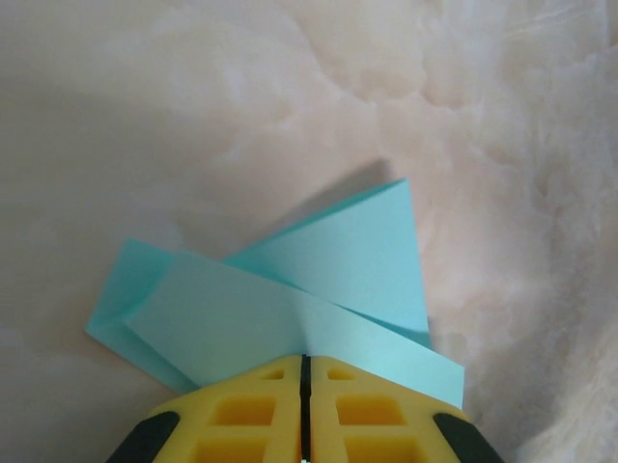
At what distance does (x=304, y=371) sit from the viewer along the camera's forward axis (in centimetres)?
8.0

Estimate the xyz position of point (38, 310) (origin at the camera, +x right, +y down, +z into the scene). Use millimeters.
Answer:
(-43, 12, 62)

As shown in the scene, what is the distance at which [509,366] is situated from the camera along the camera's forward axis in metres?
0.16

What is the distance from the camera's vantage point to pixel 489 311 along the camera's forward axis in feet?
0.47

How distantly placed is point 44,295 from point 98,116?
0.03 metres

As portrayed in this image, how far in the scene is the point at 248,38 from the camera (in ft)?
0.24

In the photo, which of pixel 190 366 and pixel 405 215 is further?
pixel 405 215

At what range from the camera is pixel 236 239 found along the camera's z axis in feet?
0.26

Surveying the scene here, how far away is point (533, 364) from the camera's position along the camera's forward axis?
17.6 cm

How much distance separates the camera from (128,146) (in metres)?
0.07

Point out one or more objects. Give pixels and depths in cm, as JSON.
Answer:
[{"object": "folded teal paper sheet", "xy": [319, 280], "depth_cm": 9.2}]

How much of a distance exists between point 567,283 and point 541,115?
89mm

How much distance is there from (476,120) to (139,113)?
0.10 m

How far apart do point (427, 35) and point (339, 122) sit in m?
0.04

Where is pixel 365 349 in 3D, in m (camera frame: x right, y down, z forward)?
(0.017, 0.031, 0.102)

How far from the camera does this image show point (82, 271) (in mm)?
64

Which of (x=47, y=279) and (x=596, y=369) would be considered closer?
(x=47, y=279)

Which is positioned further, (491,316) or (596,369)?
(596,369)
